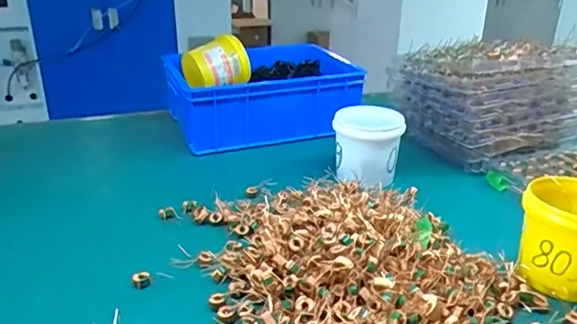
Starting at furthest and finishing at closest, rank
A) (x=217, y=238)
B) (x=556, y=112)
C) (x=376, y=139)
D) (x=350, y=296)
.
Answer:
(x=556, y=112) > (x=376, y=139) > (x=217, y=238) > (x=350, y=296)

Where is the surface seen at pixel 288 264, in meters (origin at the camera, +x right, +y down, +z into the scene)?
(0.000, 0.126, 0.612)

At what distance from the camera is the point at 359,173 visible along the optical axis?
33.79 inches

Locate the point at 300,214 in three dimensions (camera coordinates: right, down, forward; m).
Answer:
(0.017, 0.073, 0.688)

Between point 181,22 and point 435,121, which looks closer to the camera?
point 435,121

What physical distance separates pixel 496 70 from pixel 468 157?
16.5 cm

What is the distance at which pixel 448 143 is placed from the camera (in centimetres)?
101.0

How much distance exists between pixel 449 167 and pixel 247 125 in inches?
16.49

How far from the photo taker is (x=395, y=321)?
497mm

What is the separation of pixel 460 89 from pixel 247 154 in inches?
17.61

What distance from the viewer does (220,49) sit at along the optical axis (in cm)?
110.8

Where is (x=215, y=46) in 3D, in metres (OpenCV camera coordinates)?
(-0.164, -0.260, 1.118)

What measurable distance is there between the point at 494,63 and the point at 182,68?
664 millimetres

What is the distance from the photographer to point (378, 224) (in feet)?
2.182

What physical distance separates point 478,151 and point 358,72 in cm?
30.4

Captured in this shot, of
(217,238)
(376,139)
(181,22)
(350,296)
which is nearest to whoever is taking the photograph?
(350,296)

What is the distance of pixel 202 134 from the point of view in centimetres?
101.8

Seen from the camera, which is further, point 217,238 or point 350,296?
point 217,238

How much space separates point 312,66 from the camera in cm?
126.2

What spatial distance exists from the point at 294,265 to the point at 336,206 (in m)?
0.145

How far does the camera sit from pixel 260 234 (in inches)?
28.86

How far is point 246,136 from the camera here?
1061mm

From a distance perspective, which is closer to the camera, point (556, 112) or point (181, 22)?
point (556, 112)
